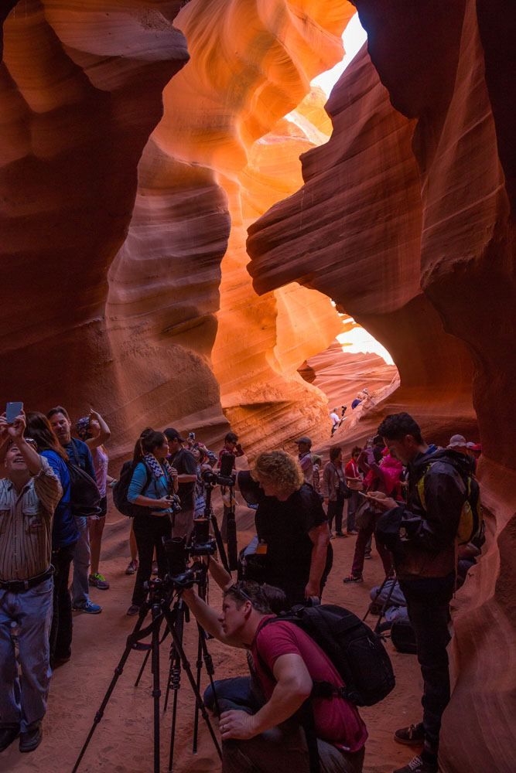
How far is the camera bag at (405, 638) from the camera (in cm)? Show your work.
Edges: (400, 618), (404, 654)
Physical size ≈ 25.8 cm
Size in pixels = √((404 − 400)² + (654 − 618)²) = 36 px
Focal length ≈ 620 px
Distance from the camera = focal length × physical size ÷ size in pixels = 620 × 25.8 ÷ 36 = 444.3 cm
